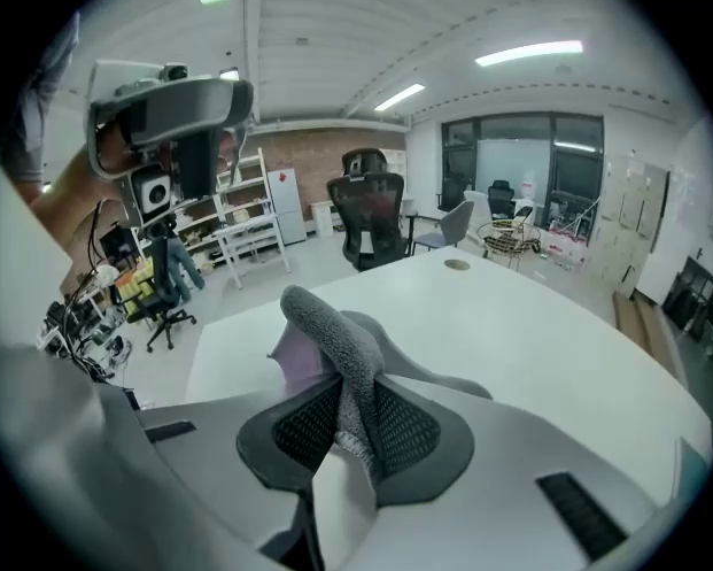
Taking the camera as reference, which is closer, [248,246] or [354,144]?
[248,246]

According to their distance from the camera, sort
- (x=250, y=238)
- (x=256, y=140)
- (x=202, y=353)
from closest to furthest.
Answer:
(x=202, y=353), (x=250, y=238), (x=256, y=140)

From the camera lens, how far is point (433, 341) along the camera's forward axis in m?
0.193

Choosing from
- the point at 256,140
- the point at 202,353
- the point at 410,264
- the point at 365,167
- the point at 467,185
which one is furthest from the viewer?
the point at 467,185

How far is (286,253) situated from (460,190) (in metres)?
4.063

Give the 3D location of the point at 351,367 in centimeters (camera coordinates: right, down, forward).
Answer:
(-0.3, 4.8, 9.6)

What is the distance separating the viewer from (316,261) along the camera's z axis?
2.567 meters

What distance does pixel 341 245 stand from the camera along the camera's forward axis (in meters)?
3.073

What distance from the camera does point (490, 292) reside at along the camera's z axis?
0.824ft

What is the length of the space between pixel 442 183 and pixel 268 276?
442.4 cm

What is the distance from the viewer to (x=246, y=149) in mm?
2697

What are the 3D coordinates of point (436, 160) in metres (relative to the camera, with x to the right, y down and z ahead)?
(1.941, -3.066, 3.469)

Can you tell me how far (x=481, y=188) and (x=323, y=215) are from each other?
3557 mm

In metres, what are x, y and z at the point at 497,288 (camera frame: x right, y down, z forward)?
(0.251, 0.005, 0.256)

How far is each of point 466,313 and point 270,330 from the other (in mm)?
287

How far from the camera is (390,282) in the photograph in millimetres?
314

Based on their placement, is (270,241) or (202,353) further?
(270,241)

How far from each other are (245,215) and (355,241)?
1.525 metres

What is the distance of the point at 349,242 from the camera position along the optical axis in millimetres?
1297

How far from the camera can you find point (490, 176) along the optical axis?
274.9 centimetres

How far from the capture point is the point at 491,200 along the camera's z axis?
2654 millimetres

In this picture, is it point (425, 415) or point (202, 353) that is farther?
point (202, 353)

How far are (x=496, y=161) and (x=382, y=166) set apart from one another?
3.634 metres
